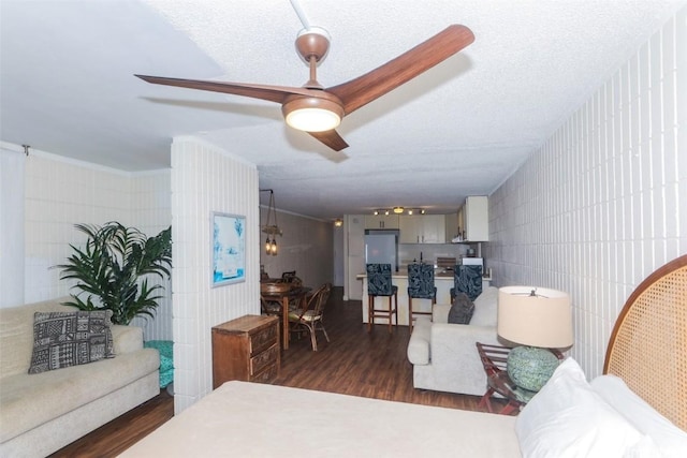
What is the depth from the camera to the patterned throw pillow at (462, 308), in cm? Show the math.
Opposite edges: (461, 292), (461, 324)
Real size across the line of sight: about 34.3 cm
Size in the image = 324 - 292 = 32 px
Focal length: about 320 px
Distance from the camera = focal length * real size / size in the image = 320 * 34.3 / 32 = 343.0 cm
